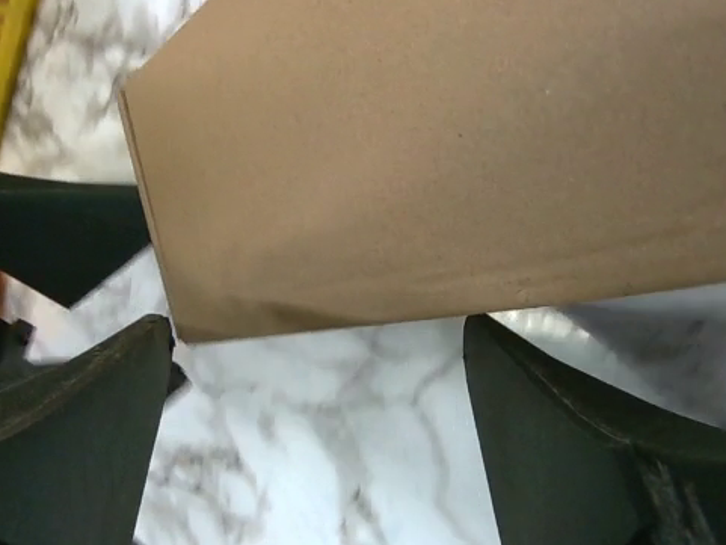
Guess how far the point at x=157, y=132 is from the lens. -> 18.2 cm
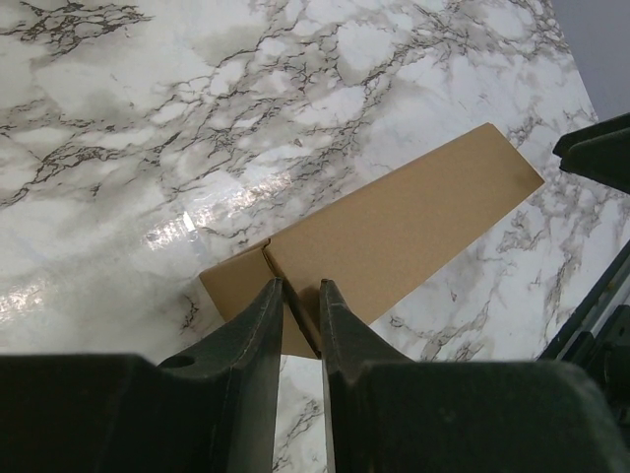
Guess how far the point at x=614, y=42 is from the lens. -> 53.0 cm
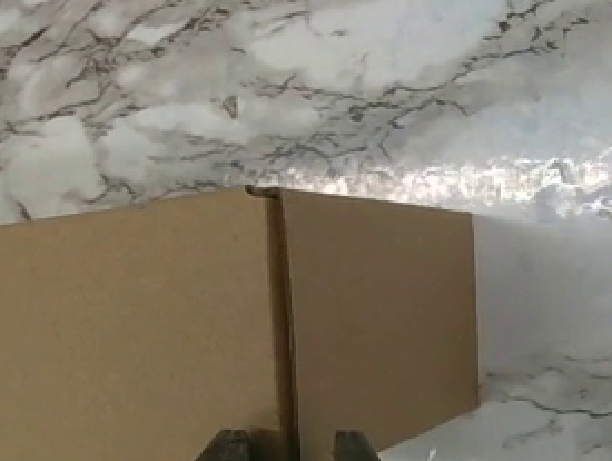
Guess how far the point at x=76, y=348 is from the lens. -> 16.6 cm
